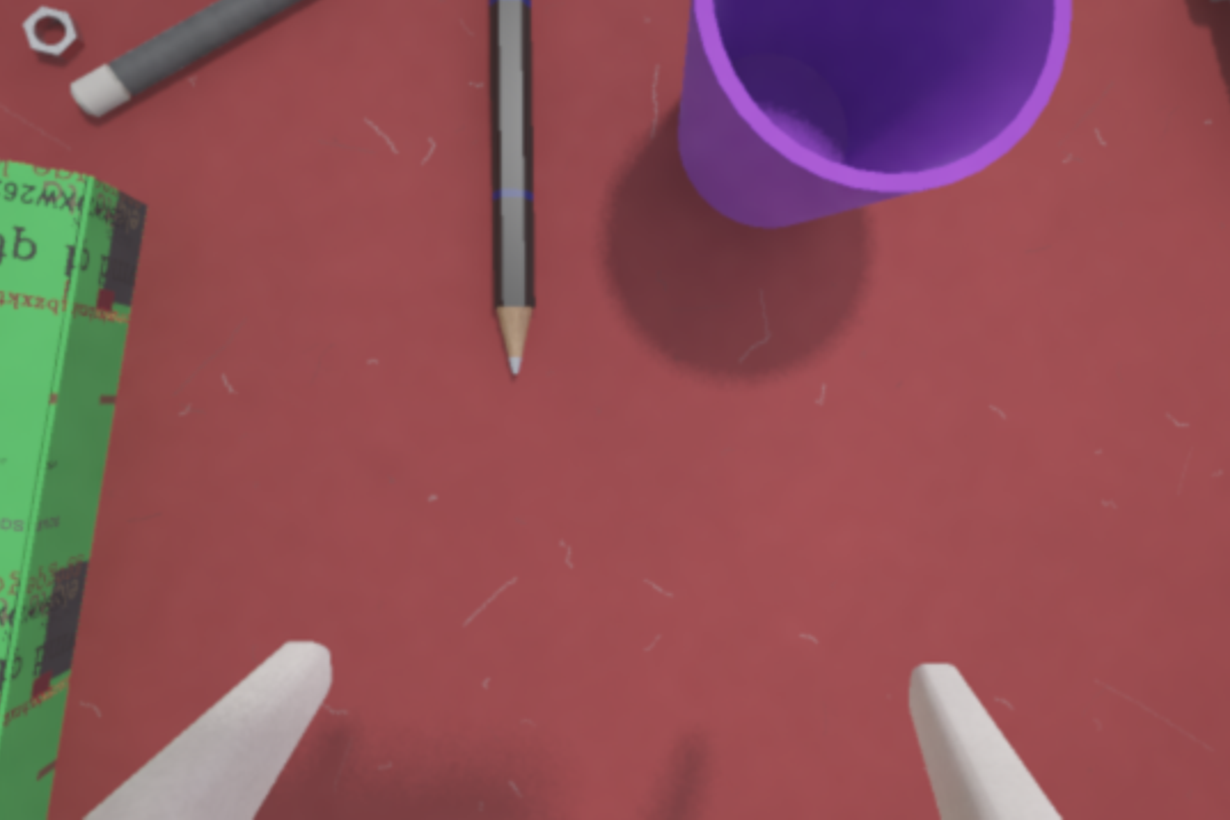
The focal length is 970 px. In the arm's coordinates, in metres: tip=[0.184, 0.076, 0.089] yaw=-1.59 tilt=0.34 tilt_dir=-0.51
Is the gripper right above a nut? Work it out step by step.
Nut: pixel (40, 28)
Where the gripper would land: (581, 547)
Gap right in the picture ≈ -0.127 m
Gap up in the picture ≈ 0.118 m
Picture right, in the arm's axes = (cos(yaw), sin(yaw)) = (cos(-1.59), sin(-1.59)) = (-0.019, -1.000)
Picture up, in the arm's axes = (-sin(yaw), cos(yaw)) = (1.000, -0.019)
Move = gap right · picture right + gap up · picture up = -0.127 · (-0.019, -1.000) + 0.118 · (1.000, -0.019) = (0.120, 0.125) m
Target = tip + move = (0.184, 0.076) + (0.120, 0.125) = (0.304, 0.201) m
Length of the move = √(0.120² + 0.125²) = 0.173 m
Lined up (within 0.02 m)? 0.173 ≥ 0.02, so no
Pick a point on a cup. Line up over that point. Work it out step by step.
Cup: pixel (857, 95)
Where the gripper would land: (581, 547)
Gap right in the picture ≈ 0.064 m
Gap up in the picture ≈ 0.115 m
Picture right, in the arm's axes = (cos(yaw), sin(yaw)) = (cos(-1.59), sin(-1.59)) = (-0.019, -1.000)
Picture up, in the arm's axes = (-sin(yaw), cos(yaw)) = (1.000, -0.019)
Move = gap right · picture right + gap up · picture up = 0.064 · (-0.019, -1.000) + 0.115 · (1.000, -0.019) = (0.114, -0.066) m
Target = tip + move = (0.184, 0.076) + (0.114, -0.066) = (0.298, 0.010) m
Length of the move = √(0.114² + (-0.066)²) = 0.132 m
Lined up before moving (within 0.02 m)? 0.132 ≥ 0.02, so no
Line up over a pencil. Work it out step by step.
Pencil: pixel (511, 168)
Where the gripper would land: (581, 547)
Gap right in the picture ≈ -0.020 m
Gap up in the picture ≈ 0.092 m
Picture right, in the arm's axes = (cos(yaw), sin(yaw)) = (cos(-1.59), sin(-1.59)) = (-0.019, -1.000)
Picture up, in the arm's axes = (-sin(yaw), cos(yaw)) = (1.000, -0.019)
Move = gap right · picture right + gap up · picture up = -0.020 · (-0.019, -1.000) + 0.092 · (1.000, -0.019) = (0.092, 0.018) m
Target = tip + move = (0.184, 0.076) + (0.092, 0.018) = (0.276, 0.094) m
Length of the move = √(0.092² + 0.018²) = 0.094 m
Lined up before moving (within 0.02 m)? 0.094 ≥ 0.02, so no
